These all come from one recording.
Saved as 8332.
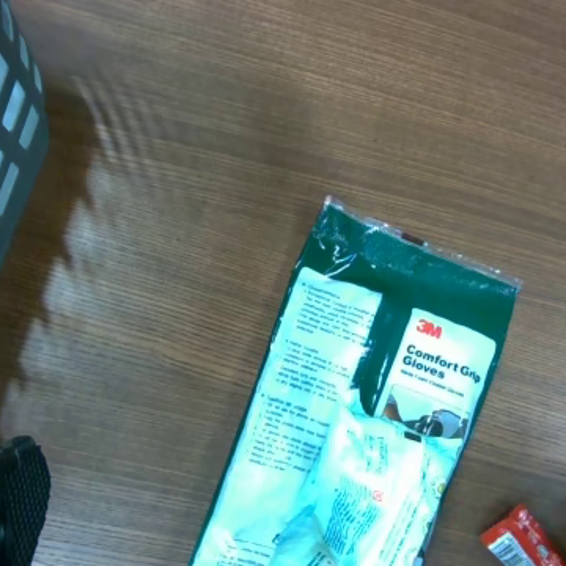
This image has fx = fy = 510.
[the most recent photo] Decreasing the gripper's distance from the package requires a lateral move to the right.
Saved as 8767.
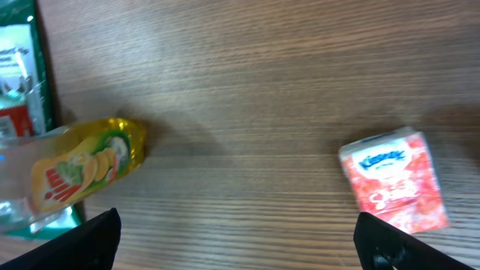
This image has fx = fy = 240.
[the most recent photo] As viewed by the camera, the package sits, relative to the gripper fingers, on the right.
